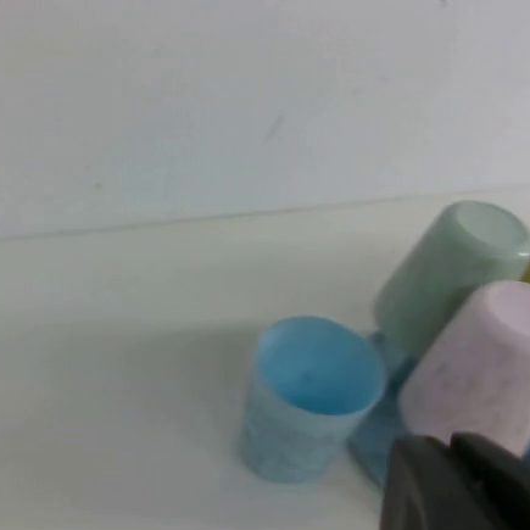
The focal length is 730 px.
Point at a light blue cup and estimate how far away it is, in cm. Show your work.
Position in the image: (306, 397)
Endpoints: (297, 481), (330, 321)
Size in pixels = √((330 - 297)² + (481 - 321)²) = 163 px
Actual size ≈ 10.4 cm
Distance = focal length · actual size / size in pixels = 730 · 10.4 / 163 = 46.6 cm
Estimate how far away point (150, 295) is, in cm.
60.1
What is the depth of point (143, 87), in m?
0.570
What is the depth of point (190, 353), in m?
0.557
